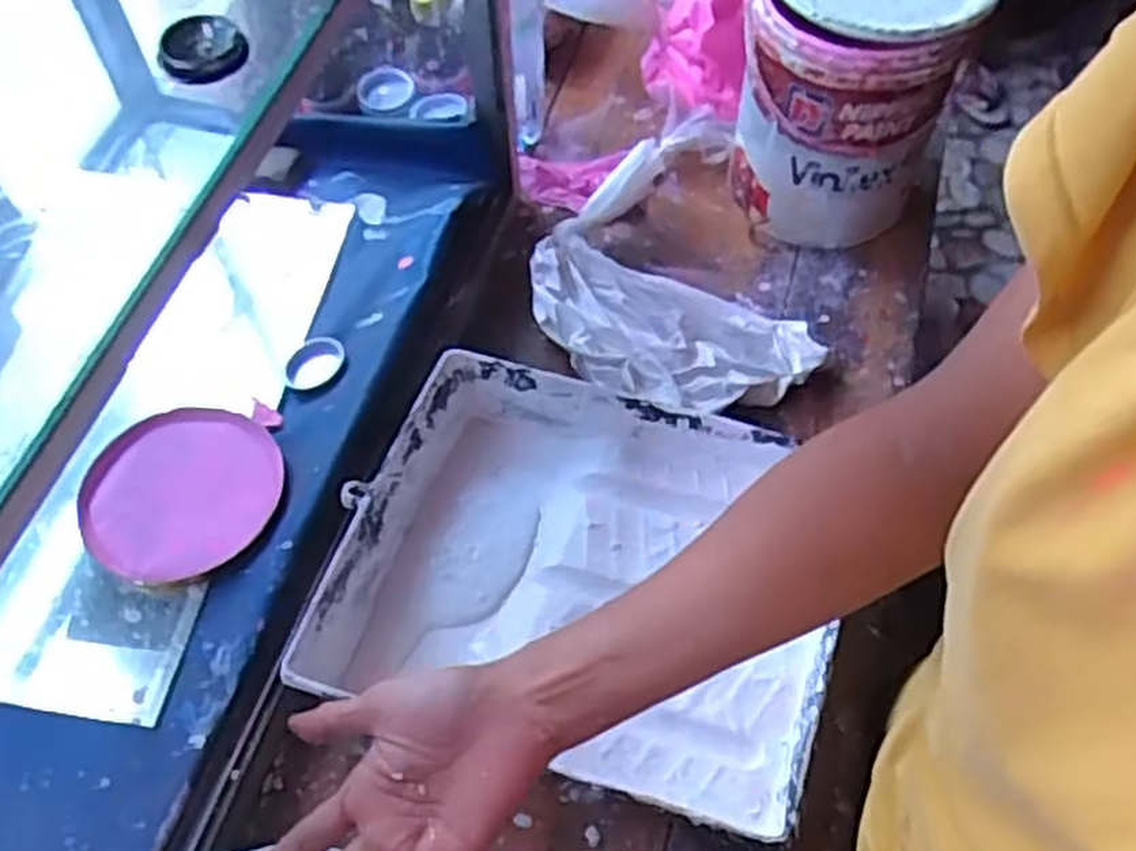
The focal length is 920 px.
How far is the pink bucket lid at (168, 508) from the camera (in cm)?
69.4
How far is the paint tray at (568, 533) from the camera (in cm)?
66.6
